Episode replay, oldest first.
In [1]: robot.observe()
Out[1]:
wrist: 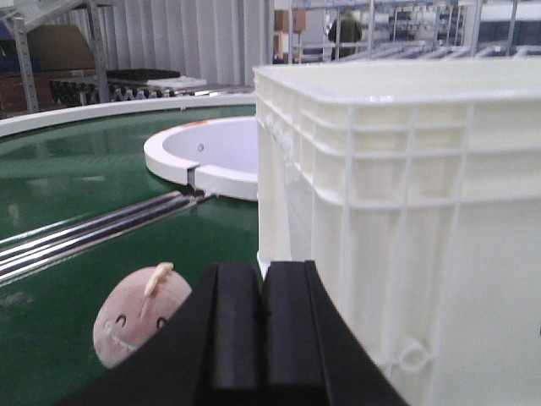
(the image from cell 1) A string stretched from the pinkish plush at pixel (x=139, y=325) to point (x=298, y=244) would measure 0.137 m.
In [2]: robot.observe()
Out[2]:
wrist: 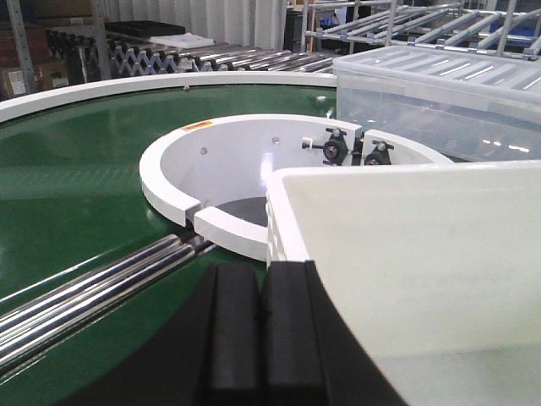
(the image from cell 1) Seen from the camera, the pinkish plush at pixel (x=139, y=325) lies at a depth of 0.318 m.
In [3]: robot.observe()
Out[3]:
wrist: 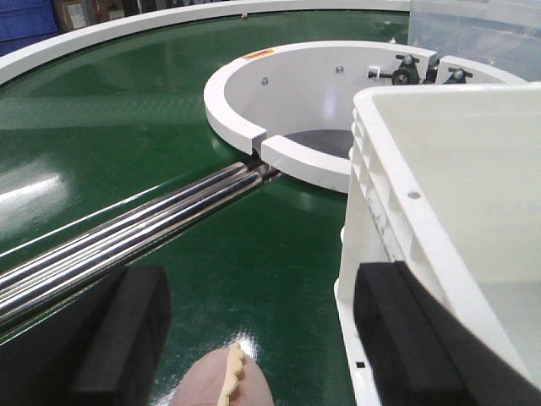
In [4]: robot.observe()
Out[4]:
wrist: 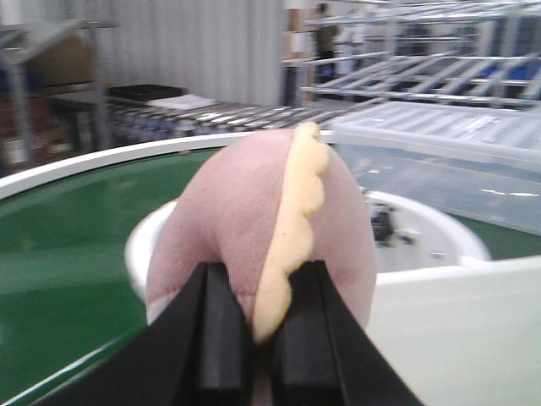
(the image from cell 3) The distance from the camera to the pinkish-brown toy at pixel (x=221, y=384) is 0.296 m.
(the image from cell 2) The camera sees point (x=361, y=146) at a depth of 1.054 m.
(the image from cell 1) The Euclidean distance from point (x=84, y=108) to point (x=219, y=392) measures 1.597 m.
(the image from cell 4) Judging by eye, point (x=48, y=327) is 0.640 m from the camera.
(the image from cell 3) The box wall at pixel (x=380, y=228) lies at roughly 0.263 m from the camera.
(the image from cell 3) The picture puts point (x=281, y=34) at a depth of 1.300 m.
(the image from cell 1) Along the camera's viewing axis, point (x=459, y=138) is 0.214 m out.
